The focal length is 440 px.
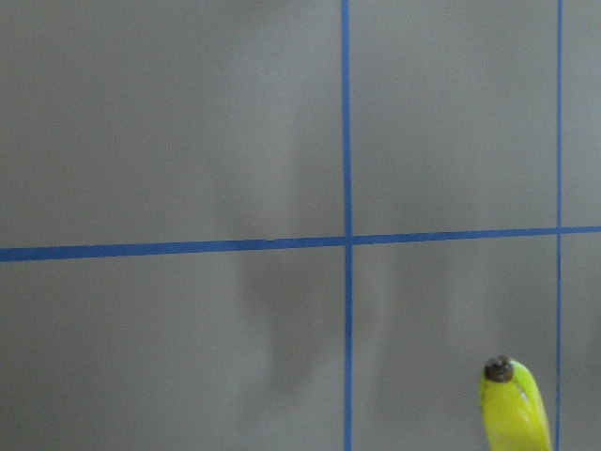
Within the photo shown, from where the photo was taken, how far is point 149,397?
14.90 inches

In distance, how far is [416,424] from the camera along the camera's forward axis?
0.53 m

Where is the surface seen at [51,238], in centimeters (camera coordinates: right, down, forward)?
(-19.6, 0.9, 34.2)

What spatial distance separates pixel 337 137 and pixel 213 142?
139mm

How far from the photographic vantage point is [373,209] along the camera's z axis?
19.49 inches

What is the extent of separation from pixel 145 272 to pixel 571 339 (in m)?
0.66

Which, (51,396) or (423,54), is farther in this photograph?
(423,54)

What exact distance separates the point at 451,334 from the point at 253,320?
0.909ft

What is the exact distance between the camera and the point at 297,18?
0.45 m

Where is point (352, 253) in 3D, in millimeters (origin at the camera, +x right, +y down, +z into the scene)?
(58, 29, 482)

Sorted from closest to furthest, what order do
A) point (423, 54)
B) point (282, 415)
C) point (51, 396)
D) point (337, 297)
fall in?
1. point (51, 396)
2. point (282, 415)
3. point (337, 297)
4. point (423, 54)

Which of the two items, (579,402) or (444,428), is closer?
(444,428)

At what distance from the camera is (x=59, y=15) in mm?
343

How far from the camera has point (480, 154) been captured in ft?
1.91

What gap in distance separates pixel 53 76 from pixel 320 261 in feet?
0.96

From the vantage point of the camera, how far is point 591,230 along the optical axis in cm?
71.3

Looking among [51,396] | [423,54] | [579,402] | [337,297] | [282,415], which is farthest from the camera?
[579,402]

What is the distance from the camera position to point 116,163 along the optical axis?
365 millimetres

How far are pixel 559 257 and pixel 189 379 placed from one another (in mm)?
576

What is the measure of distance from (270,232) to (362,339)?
0.17m

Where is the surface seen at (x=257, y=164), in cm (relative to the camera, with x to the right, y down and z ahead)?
(-4.2, -6.1, 42.6)

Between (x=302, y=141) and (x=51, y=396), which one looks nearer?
(x=51, y=396)

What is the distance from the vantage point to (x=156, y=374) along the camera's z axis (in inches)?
15.00
